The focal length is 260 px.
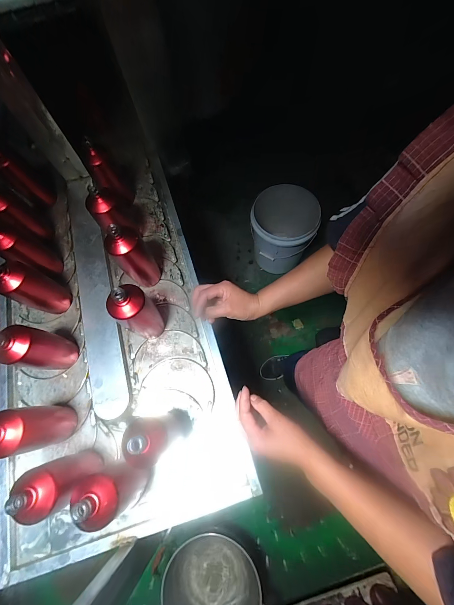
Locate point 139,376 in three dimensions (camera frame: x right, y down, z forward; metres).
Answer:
(-0.215, 0.183, 0.651)

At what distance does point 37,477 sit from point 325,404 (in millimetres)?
526

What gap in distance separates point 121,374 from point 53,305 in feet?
0.837

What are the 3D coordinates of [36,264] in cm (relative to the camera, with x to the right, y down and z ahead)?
(-49.6, -9.9, 68.9)

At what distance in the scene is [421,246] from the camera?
0.199 metres

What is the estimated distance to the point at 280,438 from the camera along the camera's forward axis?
0.370m

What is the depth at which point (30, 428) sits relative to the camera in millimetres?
505

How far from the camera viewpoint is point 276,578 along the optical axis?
103.4 centimetres

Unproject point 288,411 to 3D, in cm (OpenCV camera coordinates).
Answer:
(28.3, 49.8, 120.8)

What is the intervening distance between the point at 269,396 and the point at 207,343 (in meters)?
0.697

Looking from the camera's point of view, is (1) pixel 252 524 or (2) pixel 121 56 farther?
(1) pixel 252 524

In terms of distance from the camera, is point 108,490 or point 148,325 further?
point 148,325

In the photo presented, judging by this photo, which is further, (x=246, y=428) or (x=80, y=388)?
(x=80, y=388)

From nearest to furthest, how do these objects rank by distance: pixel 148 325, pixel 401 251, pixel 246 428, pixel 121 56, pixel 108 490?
pixel 401 251 < pixel 246 428 < pixel 108 490 < pixel 148 325 < pixel 121 56

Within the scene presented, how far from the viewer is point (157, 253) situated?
75.7 cm

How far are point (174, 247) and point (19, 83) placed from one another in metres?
0.497

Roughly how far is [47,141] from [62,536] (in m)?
0.972

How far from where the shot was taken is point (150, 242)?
770 mm

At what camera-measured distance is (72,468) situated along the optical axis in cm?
49.1

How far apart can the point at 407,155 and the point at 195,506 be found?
67.6 cm

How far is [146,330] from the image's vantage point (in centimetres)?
62.8

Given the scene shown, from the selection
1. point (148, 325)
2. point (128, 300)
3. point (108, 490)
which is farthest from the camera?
point (148, 325)

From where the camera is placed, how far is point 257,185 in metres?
1.426
